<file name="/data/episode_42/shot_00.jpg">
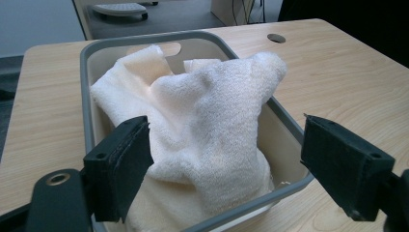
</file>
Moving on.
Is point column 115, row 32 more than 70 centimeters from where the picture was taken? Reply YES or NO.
YES
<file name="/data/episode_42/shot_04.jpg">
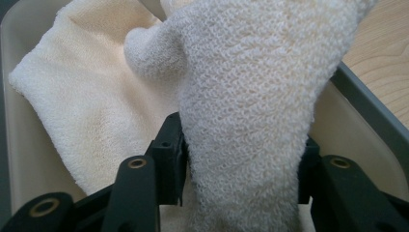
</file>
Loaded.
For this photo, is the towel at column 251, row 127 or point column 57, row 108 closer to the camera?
the towel at column 251, row 127
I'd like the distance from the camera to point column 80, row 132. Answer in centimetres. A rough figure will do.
12 centimeters
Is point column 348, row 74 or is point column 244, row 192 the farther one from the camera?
point column 348, row 74
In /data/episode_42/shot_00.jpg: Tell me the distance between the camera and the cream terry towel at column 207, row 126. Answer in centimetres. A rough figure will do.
17 centimeters
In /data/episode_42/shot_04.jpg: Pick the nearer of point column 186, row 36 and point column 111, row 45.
point column 186, row 36
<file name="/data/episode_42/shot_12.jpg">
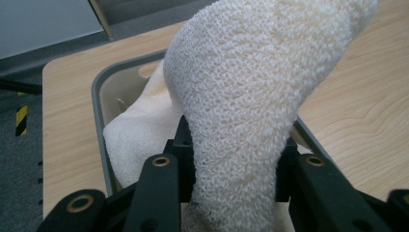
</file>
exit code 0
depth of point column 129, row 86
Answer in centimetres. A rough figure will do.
29 centimeters
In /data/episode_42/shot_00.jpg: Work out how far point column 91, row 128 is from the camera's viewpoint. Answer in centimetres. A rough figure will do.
18 centimeters
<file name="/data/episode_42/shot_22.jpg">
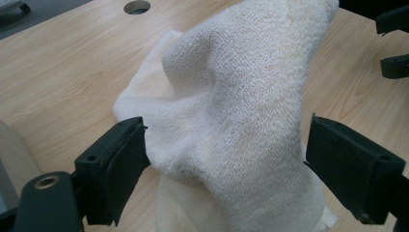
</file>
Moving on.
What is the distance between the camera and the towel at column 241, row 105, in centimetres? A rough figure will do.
9 centimeters
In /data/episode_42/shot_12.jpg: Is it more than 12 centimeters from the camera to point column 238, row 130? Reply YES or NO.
NO
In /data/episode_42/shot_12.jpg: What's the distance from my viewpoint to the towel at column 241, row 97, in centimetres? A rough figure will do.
7 centimeters
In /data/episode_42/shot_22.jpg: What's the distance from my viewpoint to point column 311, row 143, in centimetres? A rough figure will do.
9 centimeters
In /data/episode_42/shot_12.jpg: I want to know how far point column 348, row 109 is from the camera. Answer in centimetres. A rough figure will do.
32 centimeters
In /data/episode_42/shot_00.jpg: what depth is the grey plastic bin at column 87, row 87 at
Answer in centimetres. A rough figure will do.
22 centimeters
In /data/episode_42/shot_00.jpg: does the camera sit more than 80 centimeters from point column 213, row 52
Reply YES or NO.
NO
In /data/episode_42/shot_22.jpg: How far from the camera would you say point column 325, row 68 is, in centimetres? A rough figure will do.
29 centimeters
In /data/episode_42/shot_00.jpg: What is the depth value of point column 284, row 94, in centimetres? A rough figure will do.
39 centimeters
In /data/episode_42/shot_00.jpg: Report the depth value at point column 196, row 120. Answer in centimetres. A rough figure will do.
19 centimeters
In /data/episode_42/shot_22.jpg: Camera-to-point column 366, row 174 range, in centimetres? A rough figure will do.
7 centimeters
